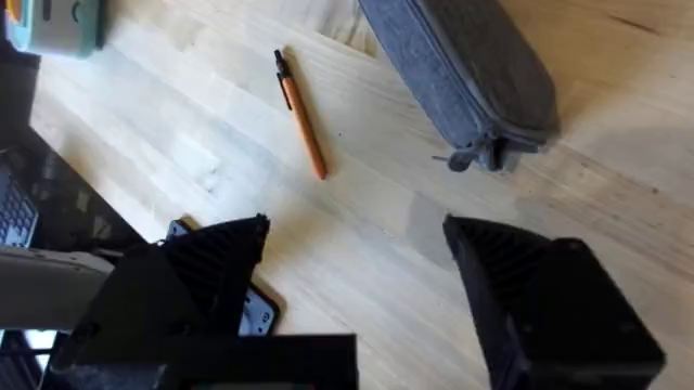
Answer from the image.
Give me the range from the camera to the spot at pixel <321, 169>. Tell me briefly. Its depth is about 15.8 in.
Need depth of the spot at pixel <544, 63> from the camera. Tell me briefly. I'd say 11.8 in.
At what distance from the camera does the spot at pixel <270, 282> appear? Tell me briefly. 18.0 in.
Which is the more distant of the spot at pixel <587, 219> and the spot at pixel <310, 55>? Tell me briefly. The spot at pixel <310, 55> is further.
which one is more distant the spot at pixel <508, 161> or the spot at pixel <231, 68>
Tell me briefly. The spot at pixel <231, 68> is more distant.
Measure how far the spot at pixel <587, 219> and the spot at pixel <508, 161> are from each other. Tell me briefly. ~2.8 in
